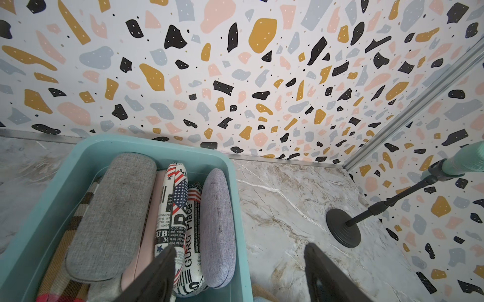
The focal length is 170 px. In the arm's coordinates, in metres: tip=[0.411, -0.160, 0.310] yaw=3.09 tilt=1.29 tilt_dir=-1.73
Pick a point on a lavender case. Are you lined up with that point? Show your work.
Lavender case: at (217, 227)
Where the gripper would land, going straight down: below the picture
Error right in the picture ≈ 0.011 m
Error up in the picture ≈ 0.066 m
Picture right, in the arm's axes = (cos(yaw), sin(yaw)) = (cos(3.09), sin(3.09)) = (-0.999, 0.052)
Picture up, in the arm's axes = (-sin(yaw), cos(yaw)) = (-0.052, -0.999)
Move = error right × picture right + error up × picture up = 0.011 × (-0.999, 0.052) + 0.066 × (-0.052, -0.999) = (-0.014, -0.065) m
New position = tip + move = (0.411, -0.160) + (-0.014, -0.065) = (0.397, -0.225) m
Length of the move = √((-0.014)² + (-0.065)²) = 0.066 m
Lined up (within 0.02 m)? 0.066 ≥ 0.02, so no
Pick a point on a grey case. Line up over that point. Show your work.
Grey case: at (110, 217)
Where the gripper would land, going straight down: below the picture
Error right in the picture ≈ -0.111 m
Error up in the picture ≈ 0.061 m
Picture right, in the arm's axes = (cos(yaw), sin(yaw)) = (cos(3.09), sin(3.09)) = (-0.999, 0.052)
Picture up, in the arm's axes = (-sin(yaw), cos(yaw)) = (-0.052, -0.999)
Move = error right × picture right + error up × picture up = -0.111 × (-0.999, 0.052) + 0.061 × (-0.052, -0.999) = (0.108, -0.067) m
New position = tip + move = (0.411, -0.160) + (0.108, -0.067) = (0.519, -0.227) m
Length of the move = √(0.108² + (-0.067)²) = 0.127 m
Already lined up (within 0.02 m)? 0.127 ≥ 0.02, so no
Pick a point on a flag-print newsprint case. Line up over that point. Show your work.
Flag-print newsprint case: at (173, 209)
Where the gripper would land, going straight down: below the picture
Error right in the picture ≈ -0.048 m
Error up in the picture ≈ 0.086 m
Picture right, in the arm's axes = (cos(yaw), sin(yaw)) = (cos(3.09), sin(3.09)) = (-0.999, 0.052)
Picture up, in the arm's axes = (-sin(yaw), cos(yaw)) = (-0.052, -0.999)
Move = error right × picture right + error up × picture up = -0.048 × (-0.999, 0.052) + 0.086 × (-0.052, -0.999) = (0.043, -0.088) m
New position = tip + move = (0.411, -0.160) + (0.043, -0.088) = (0.454, -0.248) m
Length of the move = √(0.043² + (-0.088)²) = 0.098 m
Already lined up (within 0.02 m)? 0.098 ≥ 0.02, so no
